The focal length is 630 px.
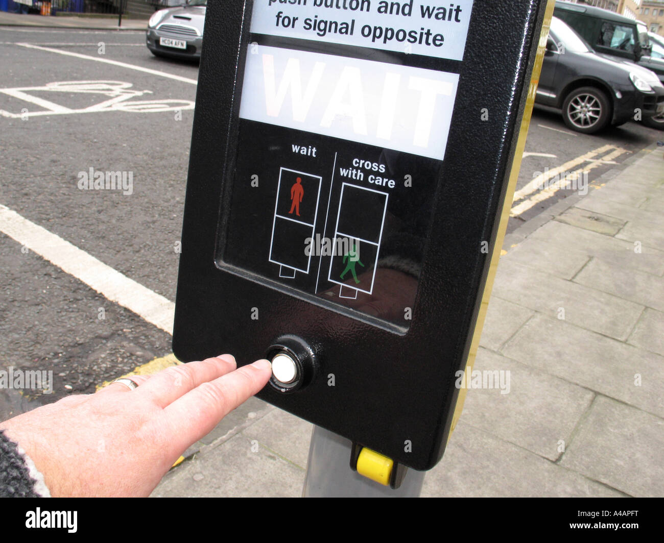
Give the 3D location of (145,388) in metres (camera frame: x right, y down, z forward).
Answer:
(-0.24, 0.15, 0.83)

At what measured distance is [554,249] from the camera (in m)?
4.95

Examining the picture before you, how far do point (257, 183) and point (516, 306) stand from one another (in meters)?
3.16

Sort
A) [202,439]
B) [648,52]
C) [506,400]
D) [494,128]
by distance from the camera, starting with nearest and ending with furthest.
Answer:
[494,128]
[202,439]
[506,400]
[648,52]

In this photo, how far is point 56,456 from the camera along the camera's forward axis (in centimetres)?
70

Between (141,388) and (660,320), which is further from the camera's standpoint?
(660,320)

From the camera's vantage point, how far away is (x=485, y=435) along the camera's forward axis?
270 centimetres

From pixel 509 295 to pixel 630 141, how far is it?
7631 millimetres

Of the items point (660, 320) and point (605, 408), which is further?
point (660, 320)

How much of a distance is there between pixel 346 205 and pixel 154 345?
2171mm

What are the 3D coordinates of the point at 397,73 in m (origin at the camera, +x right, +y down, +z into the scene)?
(0.09, -0.26, 0.84)

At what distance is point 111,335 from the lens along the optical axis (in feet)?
9.48

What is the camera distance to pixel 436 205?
2.67ft

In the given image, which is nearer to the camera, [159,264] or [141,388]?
[141,388]

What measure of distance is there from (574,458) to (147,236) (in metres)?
2.64

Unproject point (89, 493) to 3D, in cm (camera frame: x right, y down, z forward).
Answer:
(-27, 25, 71)

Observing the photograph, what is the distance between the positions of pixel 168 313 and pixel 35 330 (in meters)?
0.60

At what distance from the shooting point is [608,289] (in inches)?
170

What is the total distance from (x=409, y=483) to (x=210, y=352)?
0.42 m

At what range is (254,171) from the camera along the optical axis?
982 millimetres

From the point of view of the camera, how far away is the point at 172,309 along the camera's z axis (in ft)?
10.3

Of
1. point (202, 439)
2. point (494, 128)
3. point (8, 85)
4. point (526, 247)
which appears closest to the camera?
point (494, 128)
